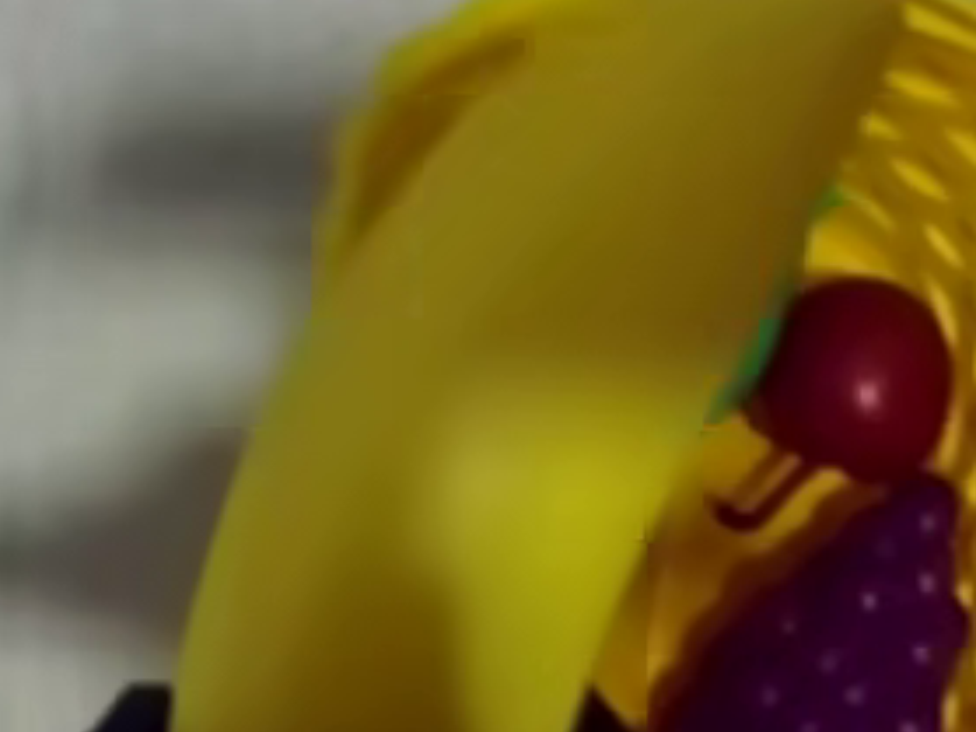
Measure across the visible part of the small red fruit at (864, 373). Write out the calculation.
Physical size ~ 4.0 cm
Opposite edges: (824, 463), (902, 290)
Apparent size = sqrt((902 - 824)**2 + (463 - 290)**2) = 190 px
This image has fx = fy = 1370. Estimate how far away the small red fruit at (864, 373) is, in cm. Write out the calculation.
Depth = focal length * physical size / apparent size = 1370 * 4.0 / 190 = 28.8 cm
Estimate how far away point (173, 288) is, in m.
0.302
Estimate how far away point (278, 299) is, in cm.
30.4
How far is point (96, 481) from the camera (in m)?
0.300
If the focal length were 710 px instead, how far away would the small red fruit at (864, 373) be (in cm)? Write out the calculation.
Depth = focal length * physical size / apparent size = 710 * 4.0 / 190 = 14.9 cm
